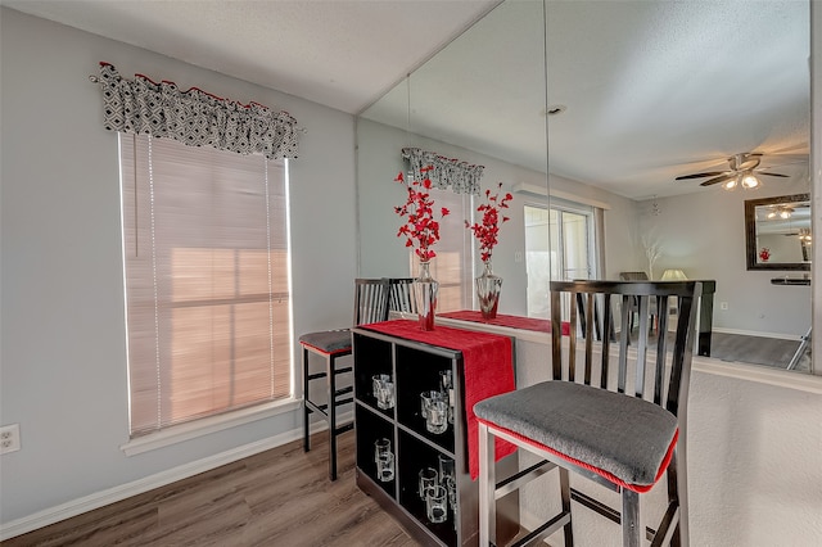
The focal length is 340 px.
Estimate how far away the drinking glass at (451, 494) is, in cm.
156.0
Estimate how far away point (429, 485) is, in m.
1.591
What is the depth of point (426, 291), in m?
1.729
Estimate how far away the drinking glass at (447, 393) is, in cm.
159.1
